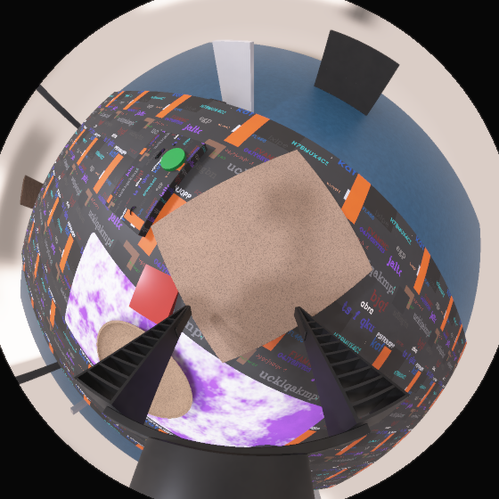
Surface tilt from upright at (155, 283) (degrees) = 75 degrees
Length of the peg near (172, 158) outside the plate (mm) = 7mm
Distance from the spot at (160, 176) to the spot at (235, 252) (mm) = 164mm
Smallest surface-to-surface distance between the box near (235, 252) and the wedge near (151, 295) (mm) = 5mm
